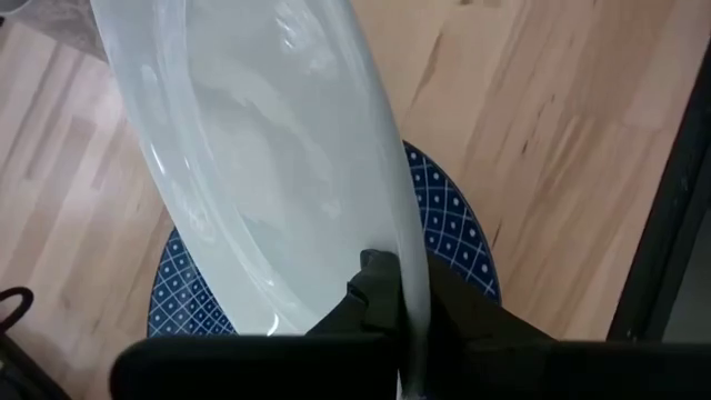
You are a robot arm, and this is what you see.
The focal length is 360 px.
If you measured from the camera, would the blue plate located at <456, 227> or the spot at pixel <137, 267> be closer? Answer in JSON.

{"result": "blue plate located at <456, 227>"}

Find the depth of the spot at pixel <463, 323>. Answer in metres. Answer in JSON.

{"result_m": 0.062}

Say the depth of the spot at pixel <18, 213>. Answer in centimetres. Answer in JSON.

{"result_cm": 36.5}

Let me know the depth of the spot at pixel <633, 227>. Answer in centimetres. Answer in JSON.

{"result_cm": 19.2}

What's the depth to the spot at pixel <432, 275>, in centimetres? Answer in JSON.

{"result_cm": 8.3}

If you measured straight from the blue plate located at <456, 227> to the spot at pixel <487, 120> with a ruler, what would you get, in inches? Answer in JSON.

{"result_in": 3.4}

